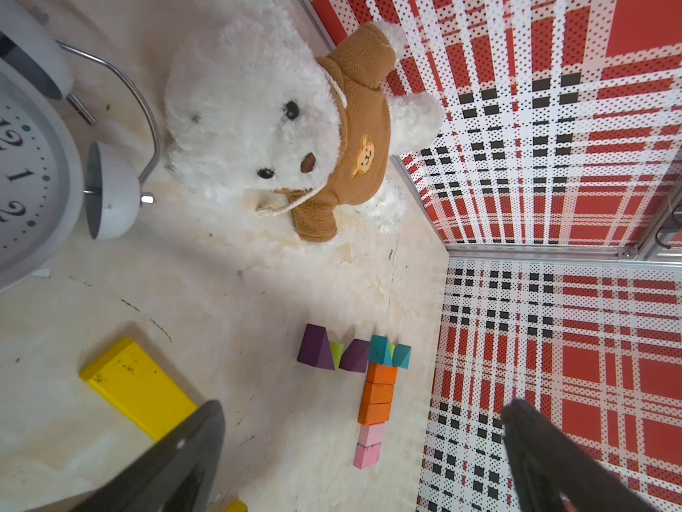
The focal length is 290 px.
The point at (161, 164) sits 21.7 cm from the camera.
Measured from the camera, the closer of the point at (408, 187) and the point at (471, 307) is the point at (408, 187).
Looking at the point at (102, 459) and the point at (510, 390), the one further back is the point at (510, 390).
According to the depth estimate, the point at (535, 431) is 7.4 cm from the camera.
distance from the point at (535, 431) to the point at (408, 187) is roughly 59.3 cm
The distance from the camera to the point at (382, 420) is 49.3 cm.
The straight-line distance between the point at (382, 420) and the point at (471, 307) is 46.6 cm.
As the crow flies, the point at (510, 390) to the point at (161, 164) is 83.1 cm.
